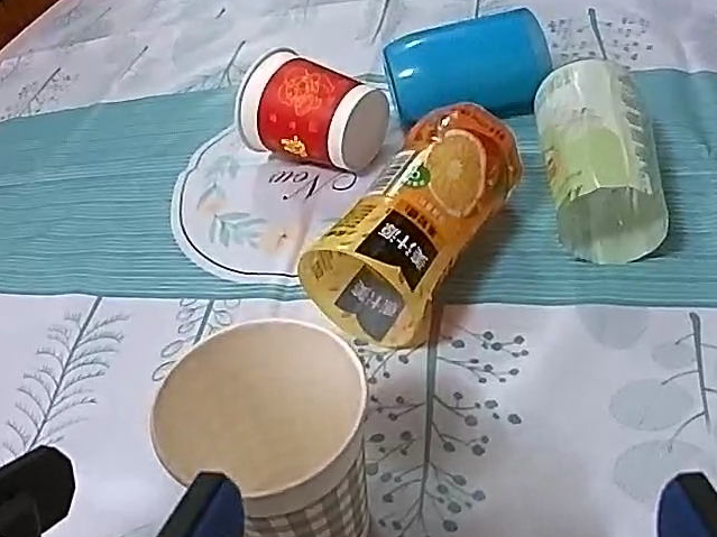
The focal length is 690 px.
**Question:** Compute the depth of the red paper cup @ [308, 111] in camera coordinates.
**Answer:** 0.393 meters

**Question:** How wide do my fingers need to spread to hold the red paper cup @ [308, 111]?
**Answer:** 0.060 meters

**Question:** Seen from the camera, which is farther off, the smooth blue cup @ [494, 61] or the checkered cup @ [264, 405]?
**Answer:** The smooth blue cup

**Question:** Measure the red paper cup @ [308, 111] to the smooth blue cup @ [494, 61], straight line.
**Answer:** 0.122 meters

